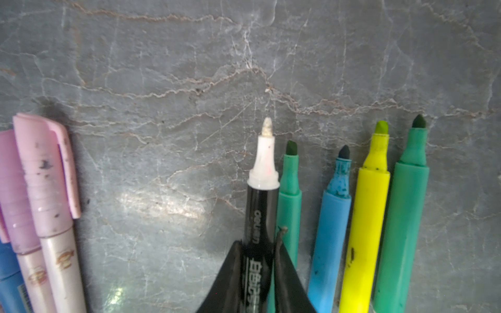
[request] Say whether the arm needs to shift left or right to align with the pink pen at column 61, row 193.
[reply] Left.
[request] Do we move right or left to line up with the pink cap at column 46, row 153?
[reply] Left.
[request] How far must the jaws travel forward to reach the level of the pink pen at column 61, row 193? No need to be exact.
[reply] 1 centimetre.
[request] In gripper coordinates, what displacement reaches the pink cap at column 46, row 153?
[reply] The hand-frame displacement from the fingertips to the pink cap at column 46, row 153 is 10.0 centimetres to the left, 4.8 centimetres up and 1.5 centimetres forward.
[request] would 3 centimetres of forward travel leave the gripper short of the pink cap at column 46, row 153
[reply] No.
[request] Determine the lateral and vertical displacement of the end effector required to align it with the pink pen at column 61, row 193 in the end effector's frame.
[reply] Move 9.9 centimetres to the left and 2.8 centimetres up.
